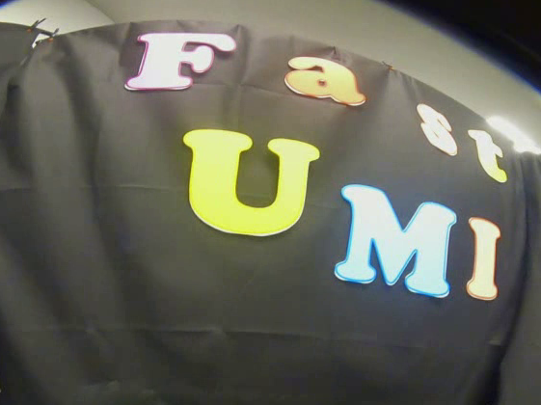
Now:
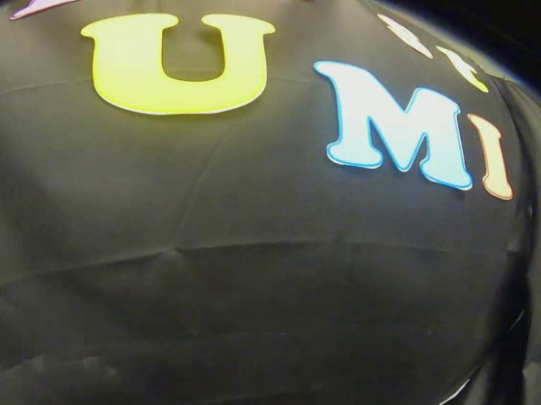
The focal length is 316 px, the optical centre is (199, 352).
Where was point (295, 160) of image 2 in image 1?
[311, 275]
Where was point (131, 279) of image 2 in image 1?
[190, 343]
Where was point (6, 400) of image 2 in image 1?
out of view
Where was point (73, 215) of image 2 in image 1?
[163, 295]
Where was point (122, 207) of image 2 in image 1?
[195, 296]
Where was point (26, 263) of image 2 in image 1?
[126, 319]
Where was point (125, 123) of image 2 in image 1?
[207, 234]
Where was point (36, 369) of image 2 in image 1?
[109, 389]
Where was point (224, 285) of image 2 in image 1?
[248, 357]
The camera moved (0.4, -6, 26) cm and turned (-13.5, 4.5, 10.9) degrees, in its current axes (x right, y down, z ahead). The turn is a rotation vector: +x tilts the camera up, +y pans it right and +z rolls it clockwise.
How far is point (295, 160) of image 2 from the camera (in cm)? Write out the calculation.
In image 1: (311, 275)
Lens distortion: too large to triangulate
Depth ~ 40.9 cm
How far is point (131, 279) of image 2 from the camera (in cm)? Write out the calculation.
In image 1: (190, 343)
Lens distortion: too large to triangulate
Depth ~ 48.2 cm
